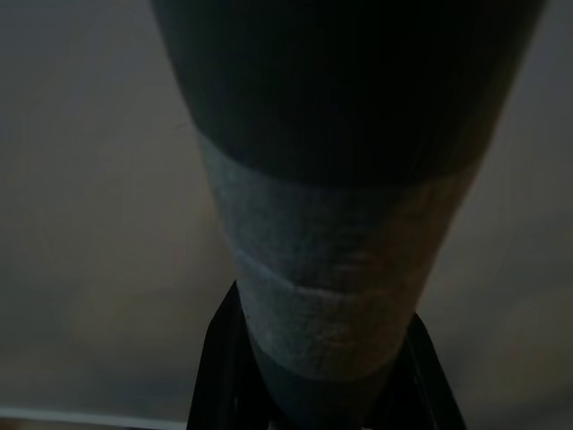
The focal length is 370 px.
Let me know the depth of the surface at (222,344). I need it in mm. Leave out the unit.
62
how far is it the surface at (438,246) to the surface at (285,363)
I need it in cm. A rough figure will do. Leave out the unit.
3
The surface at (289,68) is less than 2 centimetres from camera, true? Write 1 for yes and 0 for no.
0
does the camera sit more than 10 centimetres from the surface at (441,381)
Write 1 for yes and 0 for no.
0
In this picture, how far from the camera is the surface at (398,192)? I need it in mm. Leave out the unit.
49
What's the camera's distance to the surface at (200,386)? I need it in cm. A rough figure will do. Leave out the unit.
6
